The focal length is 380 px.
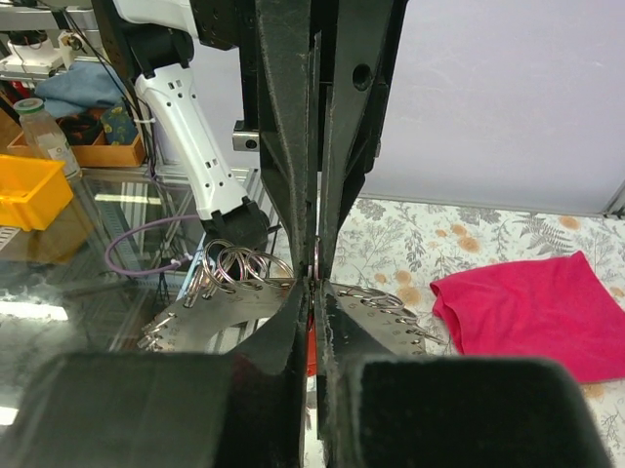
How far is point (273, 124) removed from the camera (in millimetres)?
179

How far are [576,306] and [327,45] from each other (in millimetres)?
633

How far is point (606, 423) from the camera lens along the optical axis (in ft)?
1.59

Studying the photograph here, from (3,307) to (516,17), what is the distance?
92.1cm

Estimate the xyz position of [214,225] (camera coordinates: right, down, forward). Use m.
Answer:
(-0.135, -0.017, 0.509)

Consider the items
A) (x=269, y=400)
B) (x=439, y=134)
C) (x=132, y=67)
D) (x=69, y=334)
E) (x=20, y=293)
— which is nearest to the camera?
(x=269, y=400)

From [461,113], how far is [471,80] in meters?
0.06

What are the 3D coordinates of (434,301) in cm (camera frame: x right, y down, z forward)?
(18.9, 10.2, 61.3)

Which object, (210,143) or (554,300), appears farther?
(554,300)

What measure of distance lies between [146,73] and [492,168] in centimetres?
67.4

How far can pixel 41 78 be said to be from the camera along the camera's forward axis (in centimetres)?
113.6

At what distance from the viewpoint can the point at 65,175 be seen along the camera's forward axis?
754mm

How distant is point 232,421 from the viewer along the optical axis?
0.102 feet

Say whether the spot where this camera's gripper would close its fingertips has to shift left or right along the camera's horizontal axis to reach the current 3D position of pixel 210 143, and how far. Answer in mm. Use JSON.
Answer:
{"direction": "left", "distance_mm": 137}

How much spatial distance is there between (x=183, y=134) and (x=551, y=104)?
2.132ft

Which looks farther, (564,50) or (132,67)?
(564,50)

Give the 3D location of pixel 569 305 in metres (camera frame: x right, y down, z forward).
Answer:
(0.401, 0.107, 0.598)

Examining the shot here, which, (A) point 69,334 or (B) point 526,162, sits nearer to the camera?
(A) point 69,334

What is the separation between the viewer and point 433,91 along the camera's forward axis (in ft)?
2.30

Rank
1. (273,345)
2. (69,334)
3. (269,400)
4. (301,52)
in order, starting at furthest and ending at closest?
(69,334), (301,52), (273,345), (269,400)

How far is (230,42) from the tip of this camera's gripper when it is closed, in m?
0.20

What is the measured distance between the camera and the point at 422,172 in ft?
2.71

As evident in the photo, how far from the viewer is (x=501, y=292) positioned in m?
0.60

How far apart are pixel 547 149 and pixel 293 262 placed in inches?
31.29

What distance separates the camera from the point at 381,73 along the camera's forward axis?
161 mm

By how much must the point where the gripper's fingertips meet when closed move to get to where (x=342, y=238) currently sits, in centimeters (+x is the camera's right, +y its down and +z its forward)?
(4.9, -1.9, 56.0)

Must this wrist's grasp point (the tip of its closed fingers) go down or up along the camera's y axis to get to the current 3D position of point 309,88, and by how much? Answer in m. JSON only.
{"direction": "up", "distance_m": 0.076}
